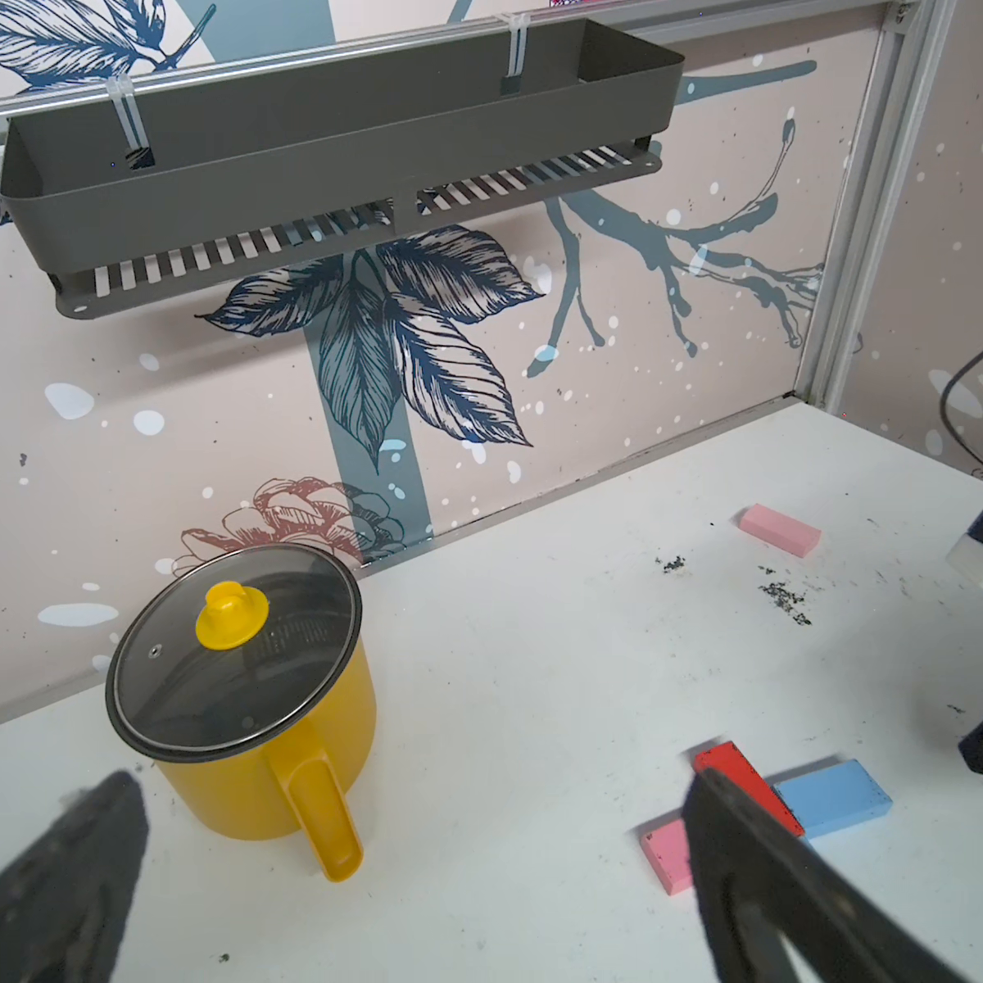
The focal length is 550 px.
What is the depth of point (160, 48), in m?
0.380
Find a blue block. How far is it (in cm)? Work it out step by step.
Position in the image: (836, 796)
Opposite edges: (792, 811), (876, 784)
Apparent span = √((876 - 792)² + (811 - 784)²) = 88 px
True span ≈ 5.8 cm
Depth = focal length · true span / apparent span = 550 · 5.8 / 88 = 36.2 cm
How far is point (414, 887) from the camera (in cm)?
35.3
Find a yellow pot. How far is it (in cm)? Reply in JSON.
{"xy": [242, 698], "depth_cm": 33.4}
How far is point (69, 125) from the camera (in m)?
0.335
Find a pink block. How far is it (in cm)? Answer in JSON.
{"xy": [787, 534], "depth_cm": 52.6}
